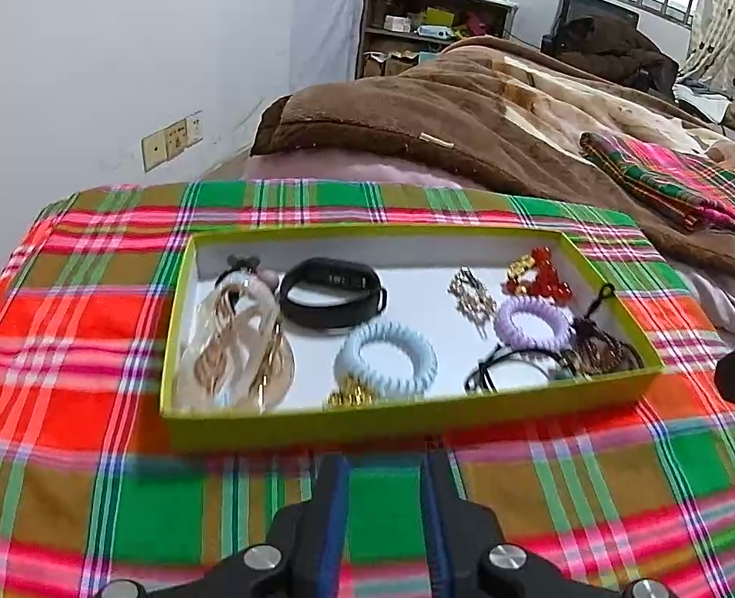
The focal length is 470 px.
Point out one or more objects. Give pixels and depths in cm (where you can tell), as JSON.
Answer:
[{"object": "pale blue coil hair tie", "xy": [385, 357]}, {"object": "brown blanket", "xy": [466, 122], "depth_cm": 59.5}, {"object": "lilac coil tie", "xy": [536, 323]}, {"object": "black wristband", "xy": [333, 292]}, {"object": "gold clip", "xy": [470, 296], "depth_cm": 32.3}, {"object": "shallow yellow-green box", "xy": [405, 419], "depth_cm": 21.7}]

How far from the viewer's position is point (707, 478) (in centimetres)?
21.8

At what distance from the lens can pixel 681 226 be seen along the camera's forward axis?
590mm

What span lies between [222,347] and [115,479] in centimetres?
8.6

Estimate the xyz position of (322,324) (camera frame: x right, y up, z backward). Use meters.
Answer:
(-0.027, -0.015, -0.281)

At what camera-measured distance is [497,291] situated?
1.095ft

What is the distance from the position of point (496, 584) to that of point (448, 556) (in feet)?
0.039

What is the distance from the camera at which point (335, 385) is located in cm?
25.3

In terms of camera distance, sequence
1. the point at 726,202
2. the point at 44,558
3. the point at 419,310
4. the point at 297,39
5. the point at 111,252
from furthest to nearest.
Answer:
the point at 297,39 > the point at 726,202 > the point at 111,252 > the point at 419,310 > the point at 44,558

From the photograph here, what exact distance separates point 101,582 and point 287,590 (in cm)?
14.8

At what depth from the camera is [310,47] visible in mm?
1722

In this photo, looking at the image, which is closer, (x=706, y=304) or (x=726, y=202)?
(x=706, y=304)

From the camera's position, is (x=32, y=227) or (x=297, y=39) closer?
(x=32, y=227)

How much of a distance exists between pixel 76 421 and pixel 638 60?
2498 millimetres

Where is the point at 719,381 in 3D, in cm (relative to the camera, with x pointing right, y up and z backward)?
(12.3, -2.6, -13.1)

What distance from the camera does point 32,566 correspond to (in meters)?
0.150

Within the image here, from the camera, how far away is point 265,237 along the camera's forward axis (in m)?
0.315

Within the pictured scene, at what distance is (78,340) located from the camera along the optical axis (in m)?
0.258
